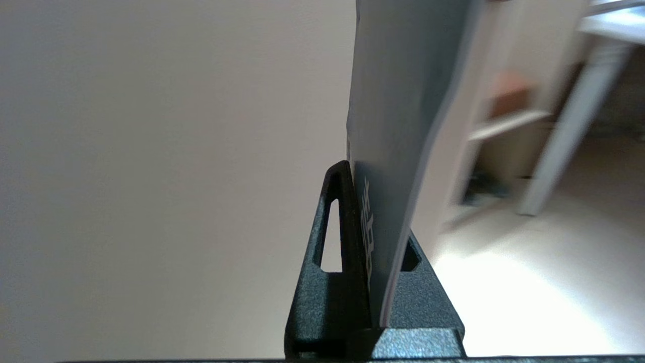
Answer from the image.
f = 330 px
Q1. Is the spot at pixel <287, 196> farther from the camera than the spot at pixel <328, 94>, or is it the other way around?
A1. The spot at pixel <287, 196>

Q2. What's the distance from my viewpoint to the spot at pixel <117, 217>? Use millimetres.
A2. Around 351 mm

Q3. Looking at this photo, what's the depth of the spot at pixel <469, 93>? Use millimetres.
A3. Around 490 mm

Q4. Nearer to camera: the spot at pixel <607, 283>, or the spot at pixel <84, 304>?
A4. The spot at pixel <84, 304>

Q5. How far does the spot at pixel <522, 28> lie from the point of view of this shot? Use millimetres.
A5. Around 1023 mm

